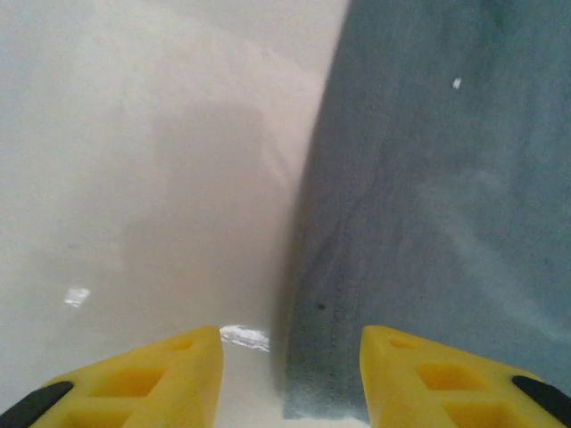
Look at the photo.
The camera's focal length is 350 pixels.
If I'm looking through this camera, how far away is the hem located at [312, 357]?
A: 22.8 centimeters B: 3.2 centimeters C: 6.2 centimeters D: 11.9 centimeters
D
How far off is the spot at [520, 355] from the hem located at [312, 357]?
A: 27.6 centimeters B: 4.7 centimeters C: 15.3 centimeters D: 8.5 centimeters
D
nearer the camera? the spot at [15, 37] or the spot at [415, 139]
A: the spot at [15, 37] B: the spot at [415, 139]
A
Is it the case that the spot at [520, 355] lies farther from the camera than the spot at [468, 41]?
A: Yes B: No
A
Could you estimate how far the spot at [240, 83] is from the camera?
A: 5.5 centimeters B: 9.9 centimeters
B
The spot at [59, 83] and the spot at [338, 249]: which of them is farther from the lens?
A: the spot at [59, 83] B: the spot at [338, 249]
B
